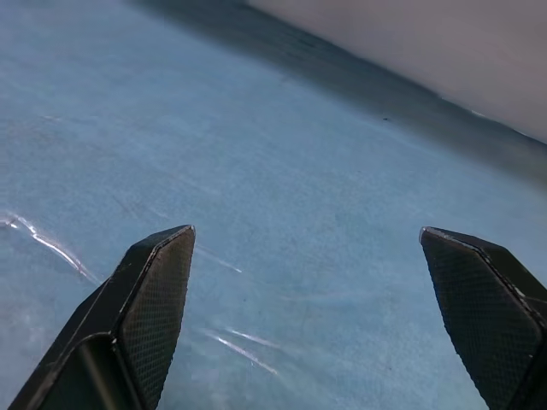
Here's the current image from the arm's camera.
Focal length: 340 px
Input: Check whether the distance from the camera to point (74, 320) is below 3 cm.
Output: no
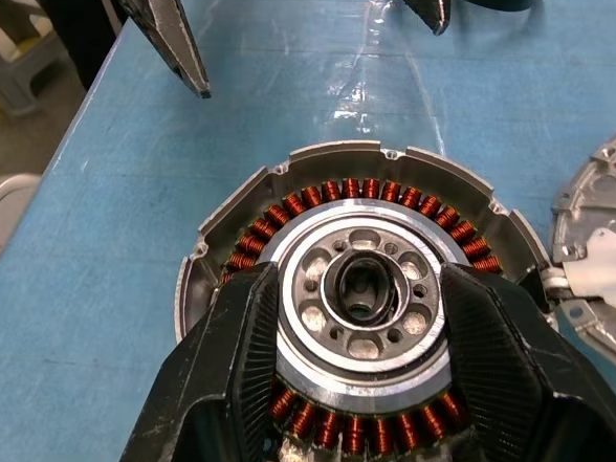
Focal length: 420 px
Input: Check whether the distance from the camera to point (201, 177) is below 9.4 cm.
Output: no
